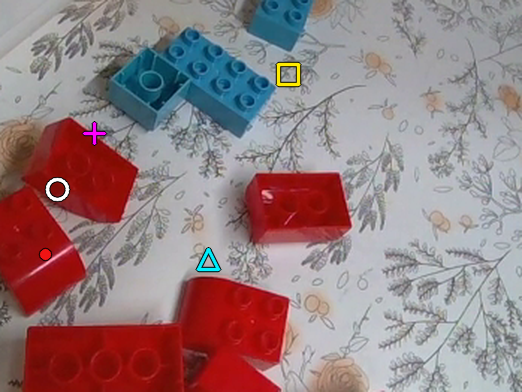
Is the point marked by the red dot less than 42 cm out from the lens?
yes
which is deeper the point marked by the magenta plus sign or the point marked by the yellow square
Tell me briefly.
Farther: the point marked by the yellow square
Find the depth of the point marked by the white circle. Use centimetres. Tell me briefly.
Approximately 26.2 cm.
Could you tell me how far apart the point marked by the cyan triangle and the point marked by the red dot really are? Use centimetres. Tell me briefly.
Just about 8.1 cm.
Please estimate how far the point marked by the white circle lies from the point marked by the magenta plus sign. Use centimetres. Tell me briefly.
Estimated: 5.4 cm.
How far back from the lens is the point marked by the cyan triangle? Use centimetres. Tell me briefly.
About 29.8 cm.
